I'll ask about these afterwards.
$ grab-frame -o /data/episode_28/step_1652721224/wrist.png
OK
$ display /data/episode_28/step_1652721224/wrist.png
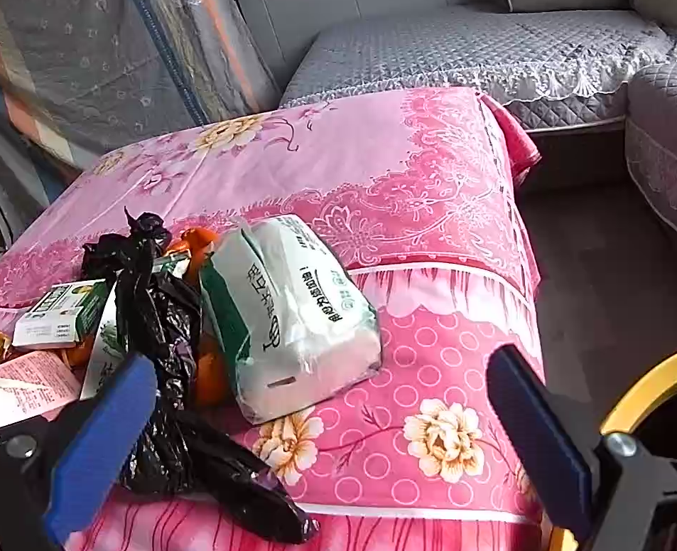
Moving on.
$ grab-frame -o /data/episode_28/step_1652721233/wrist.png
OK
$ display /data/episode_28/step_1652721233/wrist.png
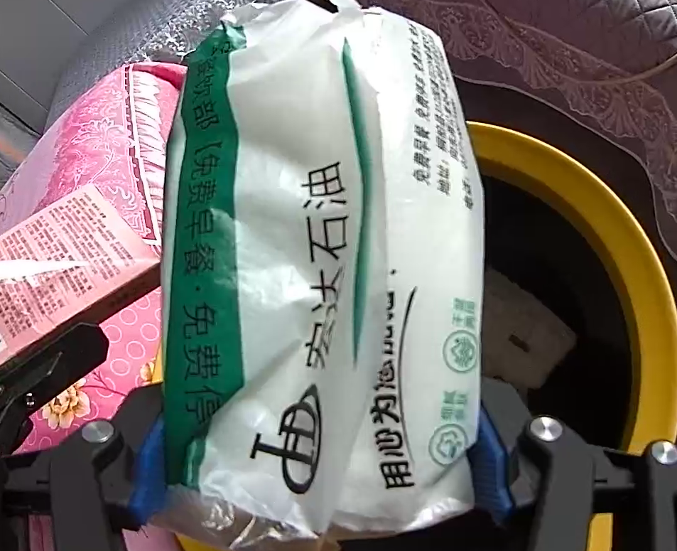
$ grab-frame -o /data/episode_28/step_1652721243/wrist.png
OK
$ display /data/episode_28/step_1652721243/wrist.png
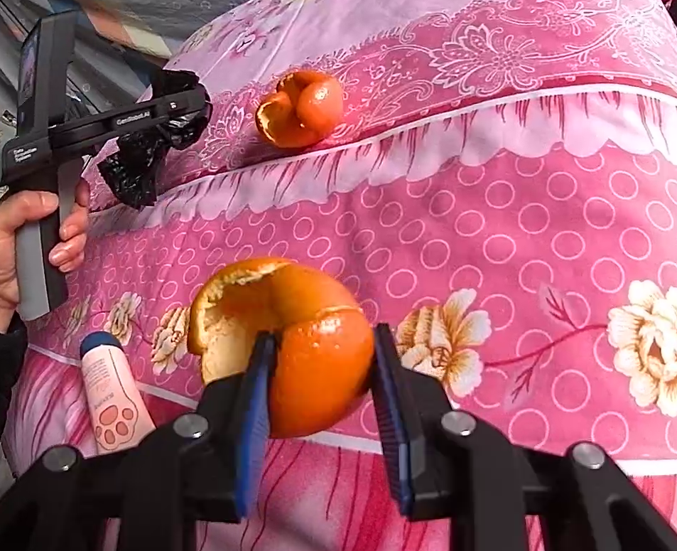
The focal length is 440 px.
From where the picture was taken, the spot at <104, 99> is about 193 cm away.
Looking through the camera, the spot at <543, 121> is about 20 cm away.
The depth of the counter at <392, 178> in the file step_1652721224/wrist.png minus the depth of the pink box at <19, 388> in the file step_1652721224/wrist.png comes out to 16 cm.
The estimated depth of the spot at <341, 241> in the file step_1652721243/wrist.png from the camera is 23 cm.
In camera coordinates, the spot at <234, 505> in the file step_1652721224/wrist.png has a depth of 21 cm.
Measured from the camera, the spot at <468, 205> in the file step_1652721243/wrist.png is 20 cm away.
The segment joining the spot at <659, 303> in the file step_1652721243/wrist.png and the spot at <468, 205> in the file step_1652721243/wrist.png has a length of 10 cm.
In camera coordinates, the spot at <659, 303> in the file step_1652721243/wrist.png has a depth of 13 cm.
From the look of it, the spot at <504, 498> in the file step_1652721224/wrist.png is 22 cm from the camera.
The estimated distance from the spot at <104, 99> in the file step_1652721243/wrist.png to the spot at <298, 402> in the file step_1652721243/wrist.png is 240 cm.
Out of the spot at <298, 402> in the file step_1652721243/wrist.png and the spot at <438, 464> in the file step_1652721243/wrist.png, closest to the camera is the spot at <438, 464> in the file step_1652721243/wrist.png.
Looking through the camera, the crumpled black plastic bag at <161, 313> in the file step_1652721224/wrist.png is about 27 cm away.
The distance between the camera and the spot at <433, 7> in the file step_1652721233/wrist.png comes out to 63 cm.
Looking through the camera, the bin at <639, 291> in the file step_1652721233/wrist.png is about 15 cm away.
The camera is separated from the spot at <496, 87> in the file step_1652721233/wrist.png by 73 cm.
